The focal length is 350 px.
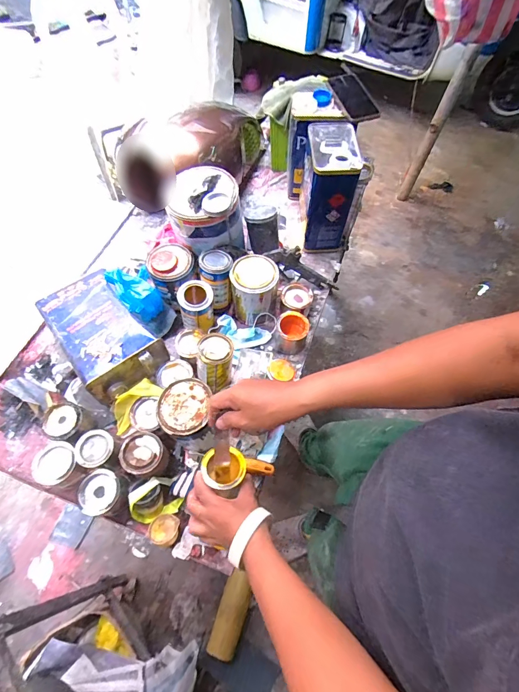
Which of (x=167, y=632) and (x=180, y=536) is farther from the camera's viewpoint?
(x=167, y=632)

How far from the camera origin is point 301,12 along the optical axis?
2.04 metres

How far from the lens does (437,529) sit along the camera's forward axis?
288 mm

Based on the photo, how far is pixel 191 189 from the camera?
75.3 centimetres

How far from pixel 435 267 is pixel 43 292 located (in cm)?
212.7

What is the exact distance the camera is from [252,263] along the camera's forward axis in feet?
2.52

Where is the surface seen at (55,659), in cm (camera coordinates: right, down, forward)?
(-50.0, 76.9, 84.7)

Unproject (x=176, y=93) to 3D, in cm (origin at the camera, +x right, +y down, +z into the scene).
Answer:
(-36.0, -109.8, 150.7)

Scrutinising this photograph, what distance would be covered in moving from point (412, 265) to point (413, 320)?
371 mm

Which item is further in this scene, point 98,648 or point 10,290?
point 10,290

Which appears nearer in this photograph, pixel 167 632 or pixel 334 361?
pixel 167 632

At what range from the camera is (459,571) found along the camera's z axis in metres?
0.26

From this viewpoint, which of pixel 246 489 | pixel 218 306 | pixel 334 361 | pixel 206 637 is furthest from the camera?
pixel 334 361

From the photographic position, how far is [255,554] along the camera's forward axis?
469 mm

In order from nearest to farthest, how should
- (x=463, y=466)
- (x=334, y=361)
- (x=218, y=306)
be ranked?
(x=463, y=466) < (x=218, y=306) < (x=334, y=361)

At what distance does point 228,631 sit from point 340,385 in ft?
3.62

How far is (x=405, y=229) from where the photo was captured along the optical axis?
2014 millimetres

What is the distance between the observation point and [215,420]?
1.650 ft

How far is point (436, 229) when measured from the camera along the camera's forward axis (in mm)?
2030

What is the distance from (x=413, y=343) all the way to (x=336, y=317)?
1.33 meters

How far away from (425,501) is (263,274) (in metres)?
0.55

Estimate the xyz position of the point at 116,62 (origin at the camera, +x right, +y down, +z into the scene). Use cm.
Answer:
(-65.2, -129.3, 157.9)

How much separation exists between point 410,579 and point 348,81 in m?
1.05
